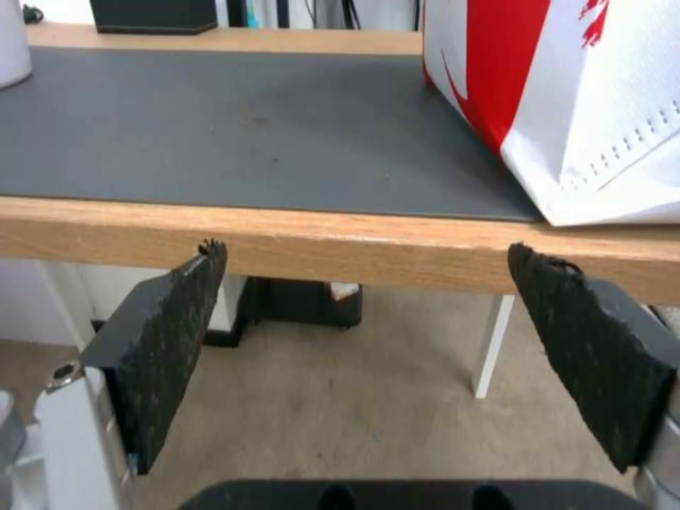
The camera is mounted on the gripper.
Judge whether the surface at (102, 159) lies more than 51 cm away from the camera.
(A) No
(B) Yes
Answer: A
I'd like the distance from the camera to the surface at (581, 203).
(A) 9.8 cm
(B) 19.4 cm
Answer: B
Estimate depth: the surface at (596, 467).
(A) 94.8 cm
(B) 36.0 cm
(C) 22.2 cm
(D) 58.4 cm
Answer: A
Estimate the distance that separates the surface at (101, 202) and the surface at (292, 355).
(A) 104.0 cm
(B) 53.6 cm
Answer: A
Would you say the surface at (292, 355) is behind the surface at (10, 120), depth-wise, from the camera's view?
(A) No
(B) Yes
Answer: B
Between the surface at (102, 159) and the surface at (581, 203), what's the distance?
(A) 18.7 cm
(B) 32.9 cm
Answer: B
